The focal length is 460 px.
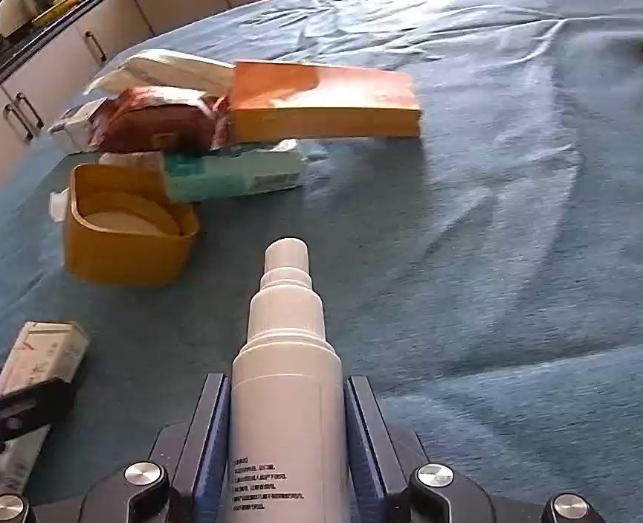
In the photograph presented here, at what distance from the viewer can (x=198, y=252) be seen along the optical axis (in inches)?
9.20

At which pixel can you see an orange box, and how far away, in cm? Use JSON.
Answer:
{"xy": [328, 105], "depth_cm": 22.3}

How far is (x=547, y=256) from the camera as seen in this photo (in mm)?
170

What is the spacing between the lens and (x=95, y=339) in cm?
21.3

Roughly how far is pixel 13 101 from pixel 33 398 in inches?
47.42

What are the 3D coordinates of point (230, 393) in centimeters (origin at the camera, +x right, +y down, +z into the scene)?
(-2.3, 3.4, 11.1)

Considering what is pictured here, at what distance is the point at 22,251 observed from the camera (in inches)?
11.80

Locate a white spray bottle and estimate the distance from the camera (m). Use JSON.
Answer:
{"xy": [288, 425], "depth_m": 0.097}

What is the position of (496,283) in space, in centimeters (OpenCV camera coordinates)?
(6.9, 0.8, 17.0)

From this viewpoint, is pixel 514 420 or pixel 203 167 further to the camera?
pixel 203 167

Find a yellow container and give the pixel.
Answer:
[128,231]

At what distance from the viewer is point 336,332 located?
0.582ft

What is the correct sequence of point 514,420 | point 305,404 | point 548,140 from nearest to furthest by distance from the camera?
point 305,404 < point 514,420 < point 548,140

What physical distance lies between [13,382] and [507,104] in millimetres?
308

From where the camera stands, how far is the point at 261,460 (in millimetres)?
93

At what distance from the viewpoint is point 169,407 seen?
0.174m

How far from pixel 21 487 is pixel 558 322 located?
236 mm

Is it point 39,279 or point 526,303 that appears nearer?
point 526,303

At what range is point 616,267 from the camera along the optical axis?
0.156 meters
